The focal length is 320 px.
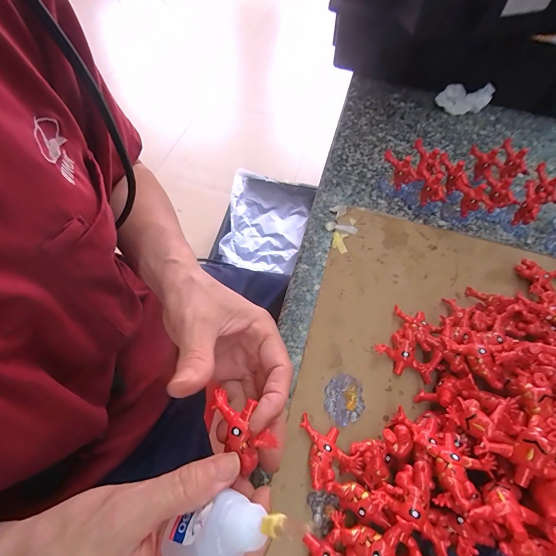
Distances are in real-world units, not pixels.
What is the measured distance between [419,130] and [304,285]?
0.32 m

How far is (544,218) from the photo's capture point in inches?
15.27

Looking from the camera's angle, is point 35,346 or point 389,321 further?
point 389,321

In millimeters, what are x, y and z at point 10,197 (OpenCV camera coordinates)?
(-137, -41, 163)

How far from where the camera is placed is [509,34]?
40.5cm

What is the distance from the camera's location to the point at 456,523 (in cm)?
19.4

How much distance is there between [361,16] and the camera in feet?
1.55

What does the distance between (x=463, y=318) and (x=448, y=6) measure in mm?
345

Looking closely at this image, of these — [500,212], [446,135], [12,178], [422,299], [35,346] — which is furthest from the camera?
[446,135]

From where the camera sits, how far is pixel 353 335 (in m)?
0.29

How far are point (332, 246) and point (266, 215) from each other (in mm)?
821

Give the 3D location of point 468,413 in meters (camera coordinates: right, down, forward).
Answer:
(0.131, 0.093, 0.218)

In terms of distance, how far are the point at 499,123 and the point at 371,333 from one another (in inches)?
16.57

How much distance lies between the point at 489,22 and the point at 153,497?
58.2cm

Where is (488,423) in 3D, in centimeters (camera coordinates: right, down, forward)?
(13.8, 9.6, 21.0)

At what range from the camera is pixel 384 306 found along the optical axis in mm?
307

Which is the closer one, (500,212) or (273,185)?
(500,212)

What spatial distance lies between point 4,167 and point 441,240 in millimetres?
365

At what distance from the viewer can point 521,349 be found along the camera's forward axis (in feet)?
0.77

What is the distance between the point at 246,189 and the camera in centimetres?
115.9

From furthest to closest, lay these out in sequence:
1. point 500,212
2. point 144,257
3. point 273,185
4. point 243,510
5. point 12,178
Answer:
point 273,185 → point 500,212 → point 144,257 → point 12,178 → point 243,510

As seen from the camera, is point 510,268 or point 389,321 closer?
point 389,321

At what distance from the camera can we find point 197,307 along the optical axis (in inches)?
7.92
